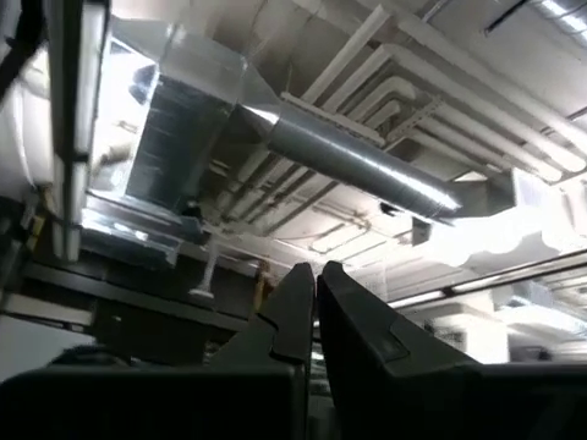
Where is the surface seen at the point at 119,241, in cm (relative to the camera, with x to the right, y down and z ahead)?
(-164.2, 20.2, 371.7)

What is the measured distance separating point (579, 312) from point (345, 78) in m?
3.03

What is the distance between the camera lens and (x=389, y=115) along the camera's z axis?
8.046 ft

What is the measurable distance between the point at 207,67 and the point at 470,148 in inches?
66.65

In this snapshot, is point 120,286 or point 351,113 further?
point 120,286

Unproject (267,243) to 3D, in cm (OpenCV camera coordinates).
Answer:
(-25.4, 22.9, 383.5)

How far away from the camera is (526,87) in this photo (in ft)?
7.00

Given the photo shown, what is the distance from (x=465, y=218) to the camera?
265.1 centimetres

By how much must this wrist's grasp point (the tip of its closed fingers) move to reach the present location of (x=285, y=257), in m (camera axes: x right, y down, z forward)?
(-0.090, 0.353, 3.864)

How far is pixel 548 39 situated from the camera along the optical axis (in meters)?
1.90

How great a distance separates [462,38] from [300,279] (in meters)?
2.22

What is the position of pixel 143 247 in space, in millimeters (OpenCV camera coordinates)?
(-1425, 262, 3760)

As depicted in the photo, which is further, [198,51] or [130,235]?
[130,235]

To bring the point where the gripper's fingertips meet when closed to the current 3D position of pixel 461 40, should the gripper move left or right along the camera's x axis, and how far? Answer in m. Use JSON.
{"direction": "right", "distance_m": 0.816}

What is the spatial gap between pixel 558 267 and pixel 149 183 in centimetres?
288.2

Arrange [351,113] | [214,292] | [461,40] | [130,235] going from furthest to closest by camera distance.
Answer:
[214,292] > [130,235] > [351,113] > [461,40]

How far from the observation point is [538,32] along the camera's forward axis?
73.74 inches

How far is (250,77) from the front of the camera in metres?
2.08

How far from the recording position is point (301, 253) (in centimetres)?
386.0

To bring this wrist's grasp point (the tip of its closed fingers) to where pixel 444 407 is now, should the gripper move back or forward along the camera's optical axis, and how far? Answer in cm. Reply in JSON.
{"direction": "back", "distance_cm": 7.0}

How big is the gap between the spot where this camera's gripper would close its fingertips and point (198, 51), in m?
2.13

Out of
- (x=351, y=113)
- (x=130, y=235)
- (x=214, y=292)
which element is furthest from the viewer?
(x=214, y=292)

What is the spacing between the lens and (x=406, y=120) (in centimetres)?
245.7

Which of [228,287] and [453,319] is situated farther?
[228,287]

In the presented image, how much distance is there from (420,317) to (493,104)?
7.545ft

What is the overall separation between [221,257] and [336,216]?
1.48 meters

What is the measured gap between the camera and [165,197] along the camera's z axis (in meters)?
3.07
